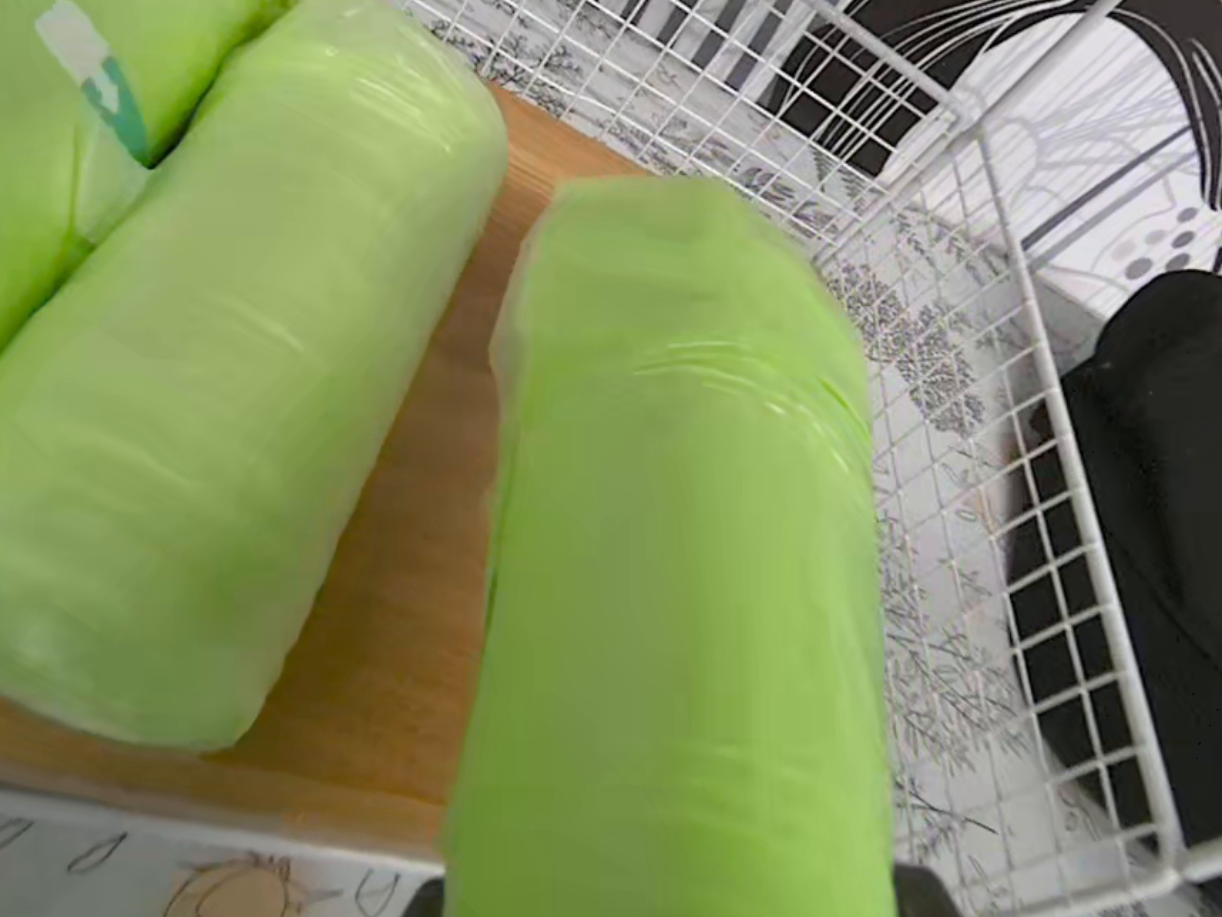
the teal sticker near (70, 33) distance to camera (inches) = 6
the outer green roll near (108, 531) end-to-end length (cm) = 13
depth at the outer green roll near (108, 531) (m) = 0.12
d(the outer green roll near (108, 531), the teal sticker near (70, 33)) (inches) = 3
